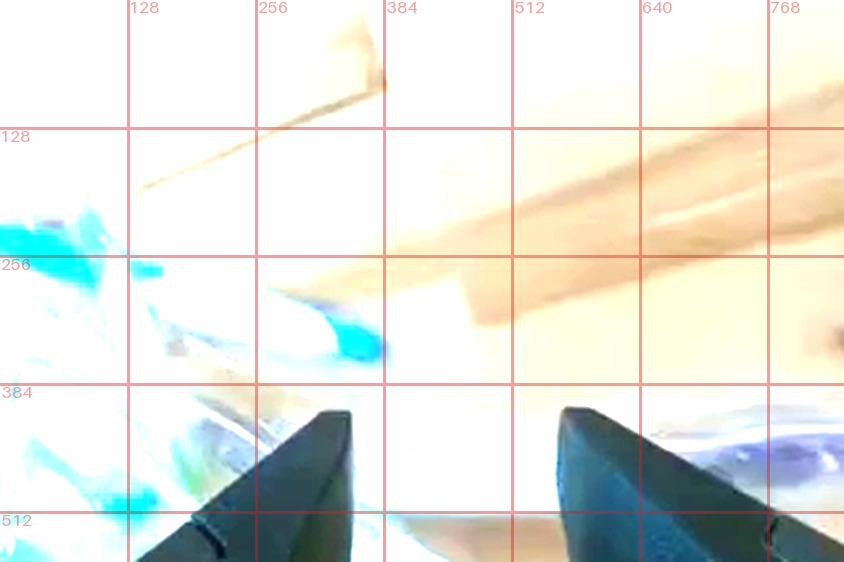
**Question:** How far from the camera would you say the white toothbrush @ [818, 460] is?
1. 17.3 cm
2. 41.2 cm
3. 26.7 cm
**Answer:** 1

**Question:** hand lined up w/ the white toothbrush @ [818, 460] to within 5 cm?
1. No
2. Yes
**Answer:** 1

